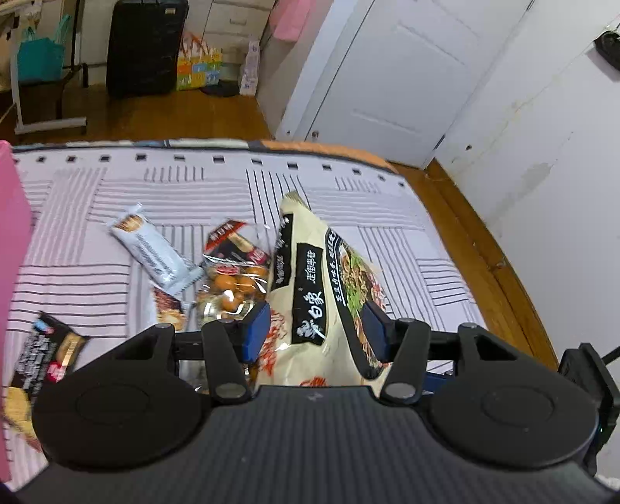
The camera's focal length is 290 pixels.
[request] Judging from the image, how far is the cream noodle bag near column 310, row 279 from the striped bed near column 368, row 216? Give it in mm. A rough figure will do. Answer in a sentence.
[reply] The estimated distance from the striped bed near column 368, row 216 to the cream noodle bag near column 310, row 279 is 237 millimeters.
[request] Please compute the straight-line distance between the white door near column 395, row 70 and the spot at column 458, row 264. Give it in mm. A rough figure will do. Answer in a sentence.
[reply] The distance from the white door near column 395, row 70 to the spot at column 458, row 264 is 948 millimeters.
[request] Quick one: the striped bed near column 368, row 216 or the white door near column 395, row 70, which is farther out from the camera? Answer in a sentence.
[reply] When the white door near column 395, row 70 and the striped bed near column 368, row 216 are compared by camera distance, the farther is the white door.
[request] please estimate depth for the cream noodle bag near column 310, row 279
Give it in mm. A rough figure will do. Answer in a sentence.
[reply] Along the camera's viewing axis, the cream noodle bag near column 310, row 279 is 192 millimeters out.
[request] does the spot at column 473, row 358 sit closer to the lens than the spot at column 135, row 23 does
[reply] yes
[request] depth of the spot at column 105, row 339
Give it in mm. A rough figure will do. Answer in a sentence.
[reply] From the look of it, the spot at column 105, row 339 is 186 millimeters from the camera.
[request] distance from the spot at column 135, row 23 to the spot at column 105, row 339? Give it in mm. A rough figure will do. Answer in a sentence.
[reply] The direct distance between the spot at column 135, row 23 and the spot at column 105, row 339 works out to 1338 millimeters.
